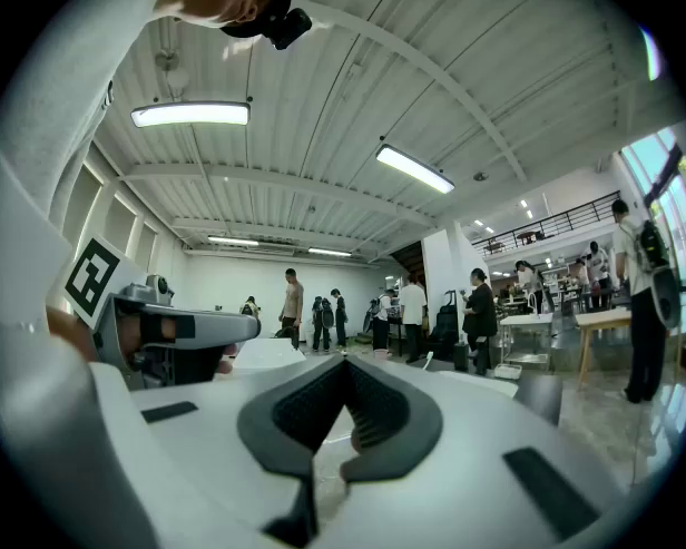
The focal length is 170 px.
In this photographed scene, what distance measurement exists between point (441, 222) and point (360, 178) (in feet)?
5.62

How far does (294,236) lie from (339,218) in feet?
3.37

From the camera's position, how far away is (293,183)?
1899mm

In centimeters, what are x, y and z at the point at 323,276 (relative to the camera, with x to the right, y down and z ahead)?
(-52.0, 6.0, 446.4)

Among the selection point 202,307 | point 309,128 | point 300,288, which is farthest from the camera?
point 202,307

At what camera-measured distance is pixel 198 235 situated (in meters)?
3.20

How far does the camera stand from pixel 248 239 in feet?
10.59

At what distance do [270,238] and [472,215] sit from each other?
409.2 cm

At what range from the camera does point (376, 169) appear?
1.83 metres

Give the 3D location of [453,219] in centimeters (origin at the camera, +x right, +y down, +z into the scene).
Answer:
(185.6, -92.1, 245.4)

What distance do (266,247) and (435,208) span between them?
150.57 inches

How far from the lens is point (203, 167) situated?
1.40m

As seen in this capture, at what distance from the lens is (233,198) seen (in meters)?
2.24

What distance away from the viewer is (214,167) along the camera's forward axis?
1529 mm

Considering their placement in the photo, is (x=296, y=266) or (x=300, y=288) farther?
(x=296, y=266)

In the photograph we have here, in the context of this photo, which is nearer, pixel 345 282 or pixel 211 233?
pixel 211 233

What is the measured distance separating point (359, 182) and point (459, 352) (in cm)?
213.2

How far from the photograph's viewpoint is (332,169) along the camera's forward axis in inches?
72.45

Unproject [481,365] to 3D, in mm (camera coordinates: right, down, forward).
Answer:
(637, 421, 585)

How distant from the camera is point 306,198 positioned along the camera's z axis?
241.2 cm

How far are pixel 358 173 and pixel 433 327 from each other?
2.83 meters

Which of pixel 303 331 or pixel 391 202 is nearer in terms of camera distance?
pixel 391 202

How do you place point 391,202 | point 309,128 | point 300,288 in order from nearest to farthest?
point 309,128
point 391,202
point 300,288
